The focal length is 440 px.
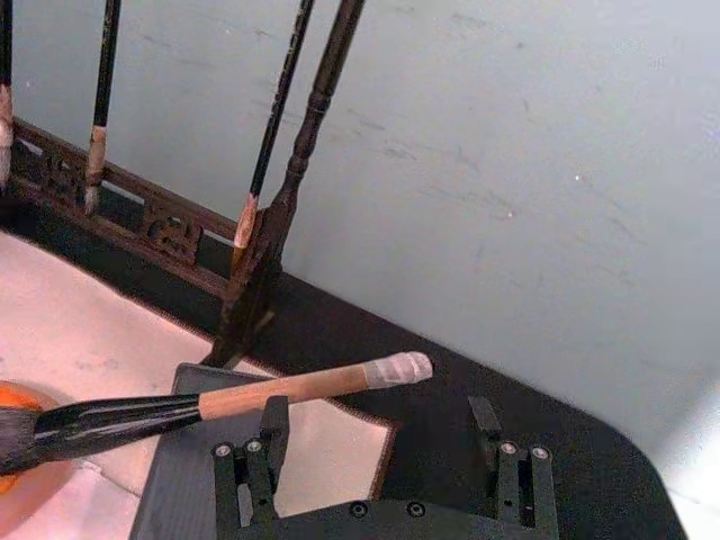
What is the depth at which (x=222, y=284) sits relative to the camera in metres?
0.320

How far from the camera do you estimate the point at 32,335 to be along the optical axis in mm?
295

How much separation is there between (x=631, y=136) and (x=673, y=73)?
0.166ft

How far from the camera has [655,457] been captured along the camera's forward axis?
17.80 inches

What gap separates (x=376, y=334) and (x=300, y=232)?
0.135m

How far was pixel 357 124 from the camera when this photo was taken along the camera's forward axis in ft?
1.374

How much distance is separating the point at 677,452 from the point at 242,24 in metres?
0.603

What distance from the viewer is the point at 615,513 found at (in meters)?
0.342

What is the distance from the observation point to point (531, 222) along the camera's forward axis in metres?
0.407

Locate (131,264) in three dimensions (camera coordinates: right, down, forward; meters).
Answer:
(-0.201, -0.005, 0.390)

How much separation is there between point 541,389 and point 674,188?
0.228 m

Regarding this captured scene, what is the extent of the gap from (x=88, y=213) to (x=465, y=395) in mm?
346

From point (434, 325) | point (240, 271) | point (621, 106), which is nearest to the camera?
point (240, 271)

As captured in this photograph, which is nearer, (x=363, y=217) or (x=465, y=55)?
(x=465, y=55)

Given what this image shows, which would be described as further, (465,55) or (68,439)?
(465,55)

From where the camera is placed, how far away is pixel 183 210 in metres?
0.310

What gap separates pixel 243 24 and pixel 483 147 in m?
0.253

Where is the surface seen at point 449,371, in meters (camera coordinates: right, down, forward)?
(0.090, 0.099, 0.433)

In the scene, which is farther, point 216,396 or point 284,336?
point 284,336

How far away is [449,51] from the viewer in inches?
14.77

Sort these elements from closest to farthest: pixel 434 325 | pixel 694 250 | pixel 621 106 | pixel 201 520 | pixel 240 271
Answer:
pixel 201 520 → pixel 240 271 → pixel 621 106 → pixel 694 250 → pixel 434 325

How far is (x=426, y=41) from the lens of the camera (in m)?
0.377

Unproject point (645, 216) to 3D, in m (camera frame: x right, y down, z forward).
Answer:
(0.247, -0.046, 0.378)
